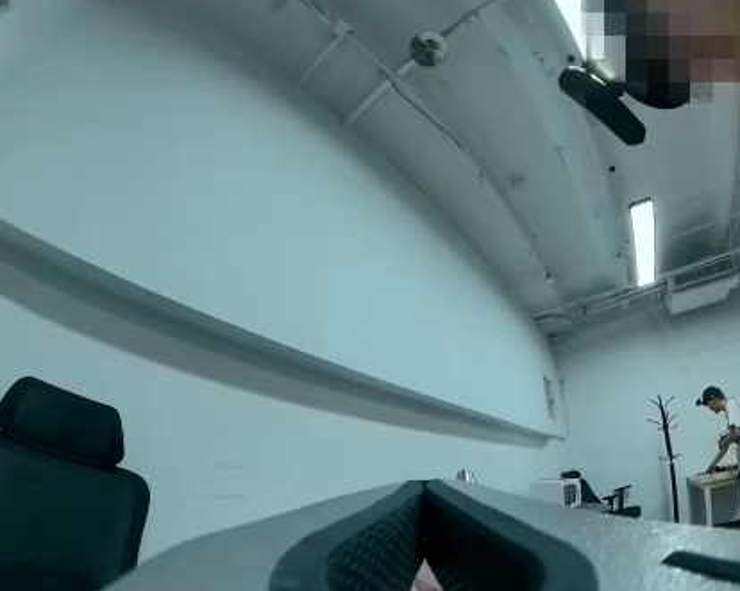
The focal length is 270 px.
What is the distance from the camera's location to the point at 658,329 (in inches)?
101.14

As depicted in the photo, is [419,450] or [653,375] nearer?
[419,450]

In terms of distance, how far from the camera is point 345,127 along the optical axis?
5.951 feet

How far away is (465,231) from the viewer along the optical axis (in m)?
2.517

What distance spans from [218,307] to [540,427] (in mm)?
3061

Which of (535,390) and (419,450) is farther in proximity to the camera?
(535,390)

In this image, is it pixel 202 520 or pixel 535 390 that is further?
pixel 535 390

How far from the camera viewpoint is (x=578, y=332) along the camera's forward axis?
3.542 meters

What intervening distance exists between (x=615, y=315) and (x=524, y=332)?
1913mm

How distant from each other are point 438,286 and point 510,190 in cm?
134.5

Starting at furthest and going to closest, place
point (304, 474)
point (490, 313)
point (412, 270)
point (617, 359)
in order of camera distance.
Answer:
point (617, 359) > point (490, 313) > point (412, 270) > point (304, 474)

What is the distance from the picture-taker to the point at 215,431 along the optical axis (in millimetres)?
775

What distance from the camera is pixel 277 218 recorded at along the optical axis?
3.715ft

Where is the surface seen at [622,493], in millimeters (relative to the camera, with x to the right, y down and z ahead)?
(3146, 2395, 1871)

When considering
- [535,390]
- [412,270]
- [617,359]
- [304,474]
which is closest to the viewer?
[304,474]

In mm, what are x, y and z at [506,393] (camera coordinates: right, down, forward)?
(1144, 807, 1963)

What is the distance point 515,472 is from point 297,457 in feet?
6.895

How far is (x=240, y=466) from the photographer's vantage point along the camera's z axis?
76.3 centimetres

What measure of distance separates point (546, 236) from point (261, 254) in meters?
2.850

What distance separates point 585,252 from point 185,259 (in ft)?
11.898

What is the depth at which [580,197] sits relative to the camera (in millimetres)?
2149

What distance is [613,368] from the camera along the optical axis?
9.386 feet

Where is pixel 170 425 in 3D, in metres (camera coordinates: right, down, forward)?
(-0.636, 0.369, 0.697)
